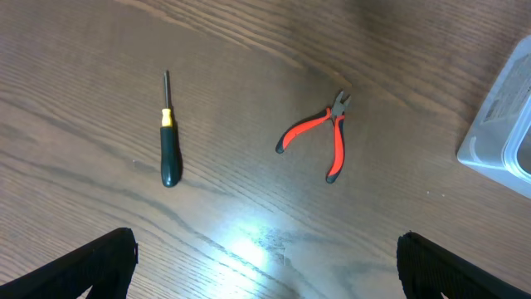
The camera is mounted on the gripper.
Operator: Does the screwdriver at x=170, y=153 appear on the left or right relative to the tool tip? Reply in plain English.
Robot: To reach the screwdriver at x=170, y=153, the hand has to go left.
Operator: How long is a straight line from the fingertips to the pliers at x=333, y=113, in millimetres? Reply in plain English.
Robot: The distance from the fingertips to the pliers at x=333, y=113 is 258 mm.
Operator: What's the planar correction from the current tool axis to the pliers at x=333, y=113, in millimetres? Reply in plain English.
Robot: Aligning the claw with the pliers at x=333, y=113 in the tool frame takes 80 mm right and 32 mm down.
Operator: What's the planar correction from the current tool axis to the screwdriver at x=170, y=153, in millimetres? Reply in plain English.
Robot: In gripper coordinates, pointing the fingers straight at the screwdriver at x=170, y=153 calls for a shift of 122 mm left and 80 mm down.
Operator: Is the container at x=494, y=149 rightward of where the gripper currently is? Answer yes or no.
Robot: Yes
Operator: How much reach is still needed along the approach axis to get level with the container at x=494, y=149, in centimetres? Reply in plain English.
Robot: Along the gripper's pointing direction, the container at x=494, y=149 lies ahead of the fingertips by 15.2 cm.
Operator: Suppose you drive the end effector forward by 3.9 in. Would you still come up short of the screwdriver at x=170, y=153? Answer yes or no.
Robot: Yes
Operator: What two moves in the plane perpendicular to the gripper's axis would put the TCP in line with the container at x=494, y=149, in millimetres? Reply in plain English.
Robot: In the tool frame, pointing the fingers straight at the container at x=494, y=149 calls for a shift of 212 mm right and 37 mm down.
